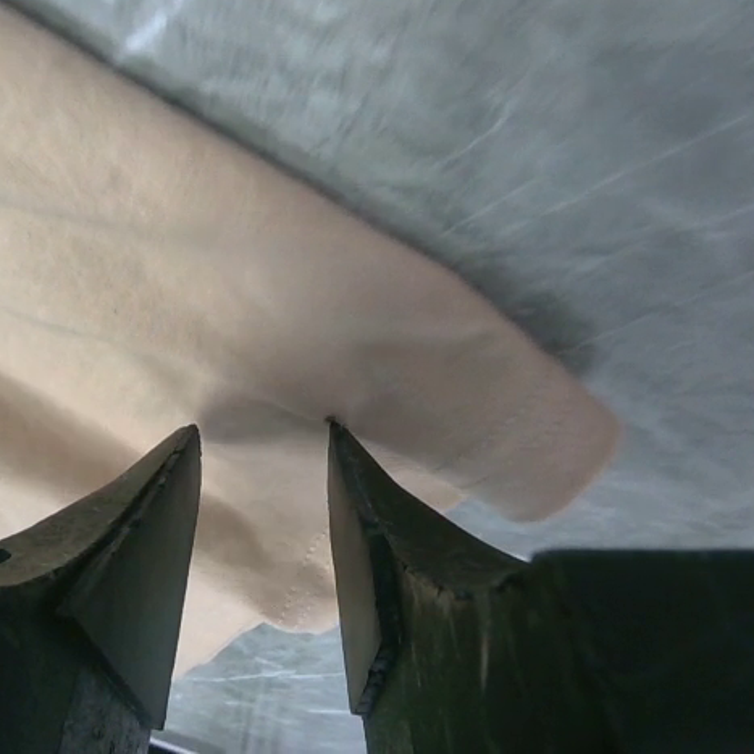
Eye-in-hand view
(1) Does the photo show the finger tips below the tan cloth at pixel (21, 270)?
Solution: Yes.
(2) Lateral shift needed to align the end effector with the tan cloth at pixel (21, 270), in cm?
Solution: 5.1 cm left, approximately.
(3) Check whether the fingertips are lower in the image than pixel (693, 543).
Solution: No.
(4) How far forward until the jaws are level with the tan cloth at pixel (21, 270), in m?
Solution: Still 0.021 m.
